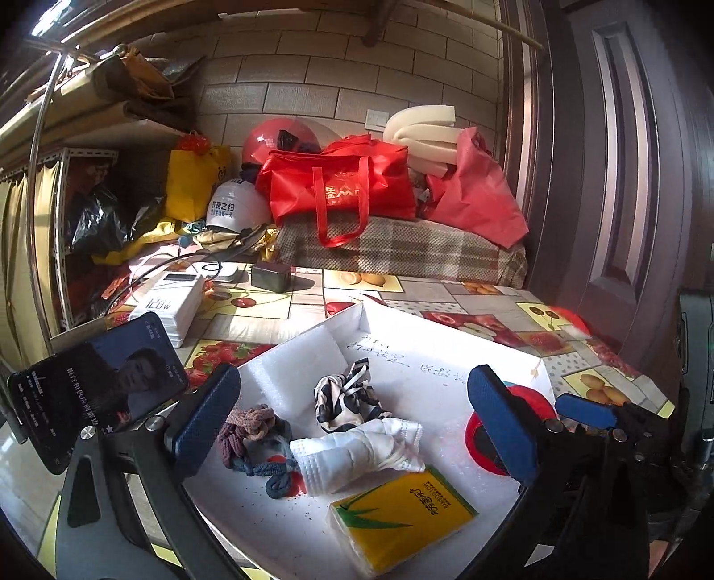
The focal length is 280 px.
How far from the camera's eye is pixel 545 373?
0.786 ft

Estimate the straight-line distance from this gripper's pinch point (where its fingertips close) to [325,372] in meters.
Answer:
0.113

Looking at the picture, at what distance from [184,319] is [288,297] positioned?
0.188 metres

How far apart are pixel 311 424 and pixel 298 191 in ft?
1.840

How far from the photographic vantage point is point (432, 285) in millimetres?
582

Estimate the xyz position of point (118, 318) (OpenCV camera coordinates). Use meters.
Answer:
(-0.319, 0.035, 0.273)

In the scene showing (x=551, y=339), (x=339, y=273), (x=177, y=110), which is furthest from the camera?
(x=177, y=110)

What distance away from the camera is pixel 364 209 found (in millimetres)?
619

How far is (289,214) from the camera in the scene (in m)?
0.647

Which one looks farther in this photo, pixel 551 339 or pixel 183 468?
pixel 551 339

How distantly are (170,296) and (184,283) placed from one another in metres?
0.046

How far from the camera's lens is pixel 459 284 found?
611 mm

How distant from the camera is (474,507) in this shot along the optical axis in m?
0.133

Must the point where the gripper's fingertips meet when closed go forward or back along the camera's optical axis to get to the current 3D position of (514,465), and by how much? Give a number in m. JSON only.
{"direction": "back", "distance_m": 0.070}

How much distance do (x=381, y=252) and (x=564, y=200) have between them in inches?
25.85

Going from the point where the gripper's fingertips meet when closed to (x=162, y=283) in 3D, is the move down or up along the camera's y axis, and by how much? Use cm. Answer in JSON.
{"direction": "up", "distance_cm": 4.6}

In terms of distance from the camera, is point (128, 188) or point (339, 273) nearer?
point (339, 273)

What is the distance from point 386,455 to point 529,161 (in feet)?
3.235

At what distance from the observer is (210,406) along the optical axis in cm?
8.0

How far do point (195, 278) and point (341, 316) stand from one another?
223mm

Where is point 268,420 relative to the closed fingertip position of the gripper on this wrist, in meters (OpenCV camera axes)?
(-0.057, 0.051, 0.035)

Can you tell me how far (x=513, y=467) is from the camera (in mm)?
61

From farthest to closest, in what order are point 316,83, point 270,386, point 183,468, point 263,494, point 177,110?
1. point 316,83
2. point 177,110
3. point 270,386
4. point 263,494
5. point 183,468

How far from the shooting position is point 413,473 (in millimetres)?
141

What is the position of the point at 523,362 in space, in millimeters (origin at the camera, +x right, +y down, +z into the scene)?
(193, 80, 262)

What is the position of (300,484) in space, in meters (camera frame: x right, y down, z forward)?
(-0.034, 0.125, 0.145)

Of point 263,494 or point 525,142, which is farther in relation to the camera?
point 525,142
